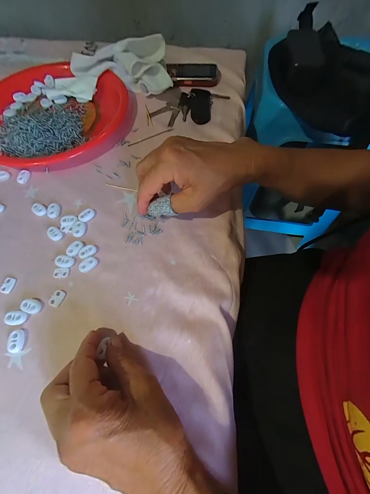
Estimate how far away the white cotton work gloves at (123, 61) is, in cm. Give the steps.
Edges: (46, 96), (171, 78)
Physical size ≈ 22.1 cm
Size in pixels = sqrt((171 - 46)^2 + (96 - 78)^2) = 126 px
Focal length ≈ 220 px
Distance from the camera = focal length * physical size / size in pixels = 220 * 22.1 / 126 = 38.6 cm
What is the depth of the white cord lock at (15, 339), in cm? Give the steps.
Edges: (16, 329), (16, 353)
Physical size ≈ 2.5 cm
Size in pixels = 353 - 329 = 24 px
Distance from the camera = focal length * physical size / size in pixels = 220 * 2.5 / 24 = 22.9 cm
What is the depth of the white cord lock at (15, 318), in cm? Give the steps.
Edges: (3, 319), (27, 317)
Physical size ≈ 2.7 cm
Size in pixels = sqrt((27 - 3)^2 + (319 - 317)^2) = 24 px
Distance from the camera = focal length * physical size / size in pixels = 220 * 2.7 / 24 = 24.8 cm
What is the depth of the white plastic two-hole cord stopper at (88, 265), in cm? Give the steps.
Edges: (79, 270), (97, 258)
Physical size ≈ 2.7 cm
Size in pixels = sqrt((97 - 79)^2 + (270 - 258)^2) = 22 px
Distance from the camera = focal length * physical size / size in pixels = 220 * 2.7 / 22 = 27.0 cm
